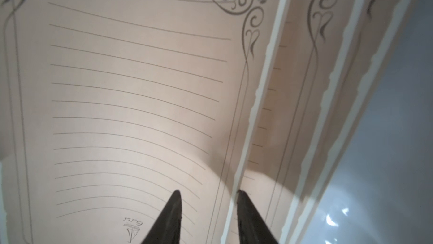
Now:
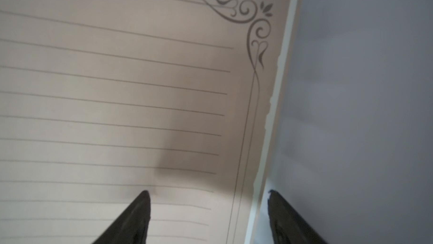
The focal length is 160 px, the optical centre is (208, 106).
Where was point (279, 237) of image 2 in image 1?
on the gripper
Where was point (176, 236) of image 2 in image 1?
hidden
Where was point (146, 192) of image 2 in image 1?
moved
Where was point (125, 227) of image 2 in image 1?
on the gripper
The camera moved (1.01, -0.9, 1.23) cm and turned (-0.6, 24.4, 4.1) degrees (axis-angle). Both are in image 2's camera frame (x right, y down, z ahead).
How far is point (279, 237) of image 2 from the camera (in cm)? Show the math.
Same point in image 1: it moves with the camera, so can't triangulate
Depth: about 8.2 cm
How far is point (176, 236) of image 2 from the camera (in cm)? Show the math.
Same point in image 1: hidden, so can't triangulate
Depth: about 10.9 cm
